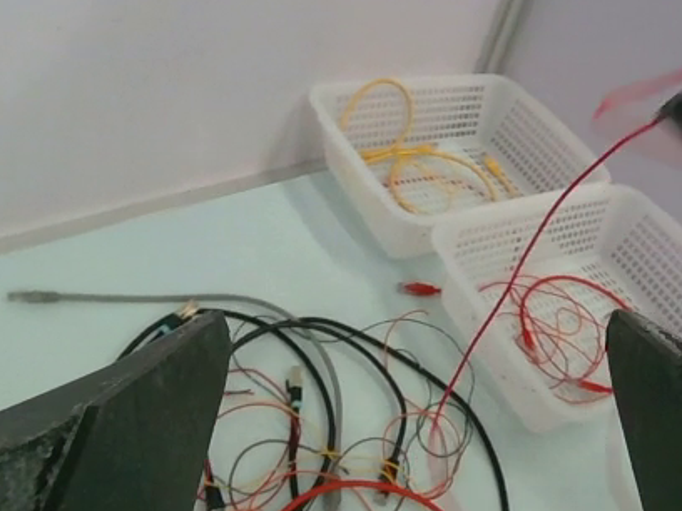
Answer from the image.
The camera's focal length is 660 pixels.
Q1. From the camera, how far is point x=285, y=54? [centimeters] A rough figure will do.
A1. I'd say 75 centimeters.

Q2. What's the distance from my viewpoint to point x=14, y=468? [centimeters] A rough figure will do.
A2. Roughly 8 centimeters from the viewpoint.

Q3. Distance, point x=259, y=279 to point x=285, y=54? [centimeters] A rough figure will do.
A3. The distance is about 26 centimeters.

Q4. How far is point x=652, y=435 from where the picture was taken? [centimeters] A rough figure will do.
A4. The camera is 11 centimeters from point x=652, y=435.

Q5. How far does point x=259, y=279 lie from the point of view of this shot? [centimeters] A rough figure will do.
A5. It's roughly 74 centimeters from the lens.

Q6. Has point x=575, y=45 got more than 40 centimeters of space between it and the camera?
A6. yep

